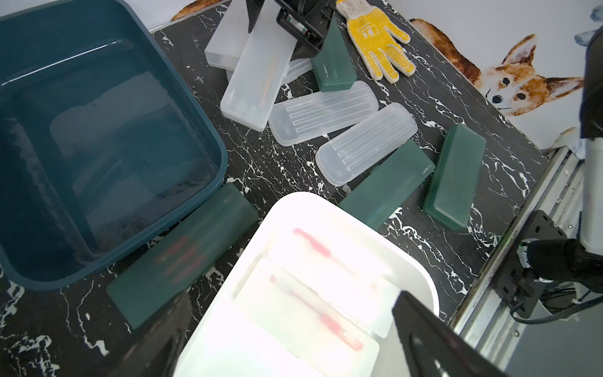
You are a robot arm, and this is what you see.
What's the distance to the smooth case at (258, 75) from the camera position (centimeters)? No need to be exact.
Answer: 31
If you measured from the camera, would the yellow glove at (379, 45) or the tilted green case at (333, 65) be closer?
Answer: tilted green case
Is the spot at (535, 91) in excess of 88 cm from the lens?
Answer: nope
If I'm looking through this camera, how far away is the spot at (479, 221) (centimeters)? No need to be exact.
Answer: 40
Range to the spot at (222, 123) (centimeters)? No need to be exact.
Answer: 37
